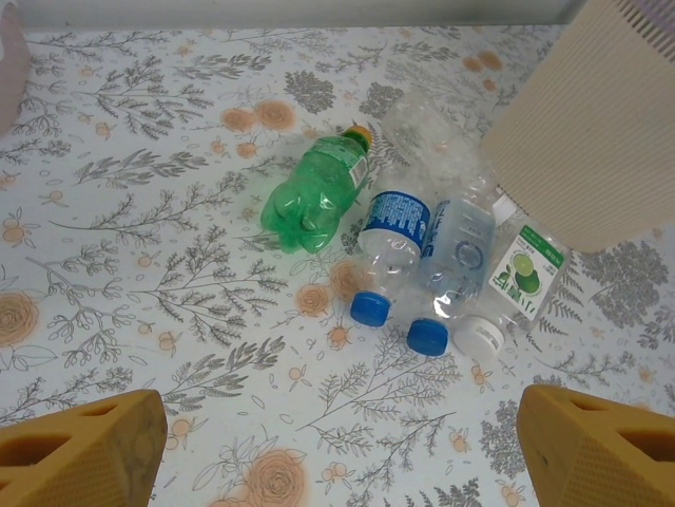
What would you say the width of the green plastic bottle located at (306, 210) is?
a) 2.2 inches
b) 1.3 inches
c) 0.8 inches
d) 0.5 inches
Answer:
a
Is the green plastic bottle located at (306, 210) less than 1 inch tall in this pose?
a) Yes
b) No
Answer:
b
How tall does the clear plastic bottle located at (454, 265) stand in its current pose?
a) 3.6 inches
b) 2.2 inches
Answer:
b
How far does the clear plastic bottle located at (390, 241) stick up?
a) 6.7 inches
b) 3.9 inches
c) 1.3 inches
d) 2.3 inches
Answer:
d
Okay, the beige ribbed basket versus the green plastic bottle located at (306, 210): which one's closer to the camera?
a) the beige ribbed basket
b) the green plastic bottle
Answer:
b
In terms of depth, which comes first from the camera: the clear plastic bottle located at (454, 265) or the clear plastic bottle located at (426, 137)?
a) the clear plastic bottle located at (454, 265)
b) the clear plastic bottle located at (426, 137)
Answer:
a
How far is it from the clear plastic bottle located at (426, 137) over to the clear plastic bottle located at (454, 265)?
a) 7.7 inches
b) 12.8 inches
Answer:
a
